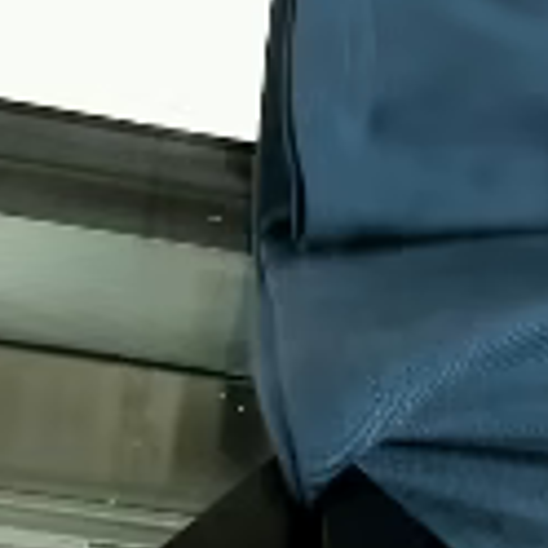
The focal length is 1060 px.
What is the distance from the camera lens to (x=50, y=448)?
335 mm

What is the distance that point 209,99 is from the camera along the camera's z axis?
0.950ft

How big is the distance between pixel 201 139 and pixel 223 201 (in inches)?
0.73

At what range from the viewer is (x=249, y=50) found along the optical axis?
285mm

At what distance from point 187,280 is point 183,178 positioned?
3.1cm

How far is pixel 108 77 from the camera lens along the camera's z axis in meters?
0.288

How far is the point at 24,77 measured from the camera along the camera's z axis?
290 millimetres

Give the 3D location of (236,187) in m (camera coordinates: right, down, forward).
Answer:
(-0.010, -0.024, 0.298)

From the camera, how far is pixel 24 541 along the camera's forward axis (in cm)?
35.1

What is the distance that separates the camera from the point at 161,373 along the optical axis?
0.323 metres

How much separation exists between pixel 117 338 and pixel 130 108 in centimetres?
7.0

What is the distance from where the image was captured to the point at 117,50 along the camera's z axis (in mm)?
285

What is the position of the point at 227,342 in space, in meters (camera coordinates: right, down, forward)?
(-0.014, 0.021, 0.318)

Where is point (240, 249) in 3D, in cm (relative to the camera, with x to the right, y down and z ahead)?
(-0.9, -0.7, 30.5)

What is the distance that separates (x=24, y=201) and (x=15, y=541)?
0.398 ft

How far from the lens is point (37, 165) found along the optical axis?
29.7 centimetres

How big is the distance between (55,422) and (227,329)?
0.064m

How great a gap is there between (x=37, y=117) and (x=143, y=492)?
0.412 ft
